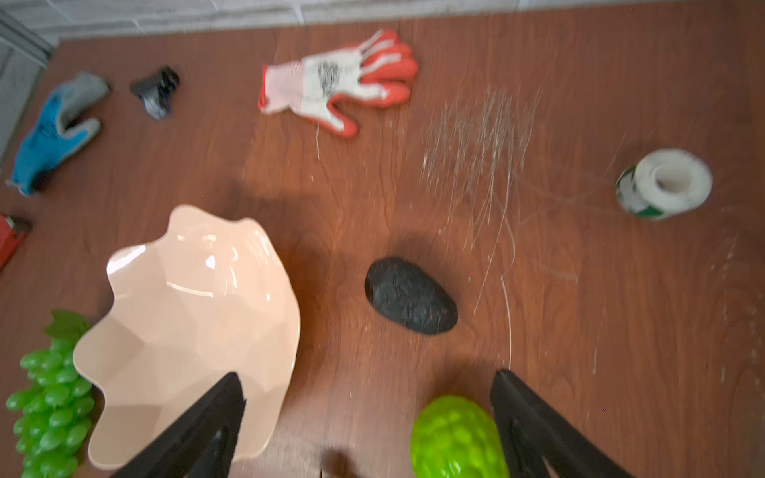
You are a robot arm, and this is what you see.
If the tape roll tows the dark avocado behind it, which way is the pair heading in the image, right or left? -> Right
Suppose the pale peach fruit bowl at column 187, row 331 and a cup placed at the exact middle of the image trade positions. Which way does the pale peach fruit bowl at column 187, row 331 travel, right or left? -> Right
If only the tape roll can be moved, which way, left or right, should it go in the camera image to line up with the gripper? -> Left
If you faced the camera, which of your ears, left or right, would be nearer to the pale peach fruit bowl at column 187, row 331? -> Right
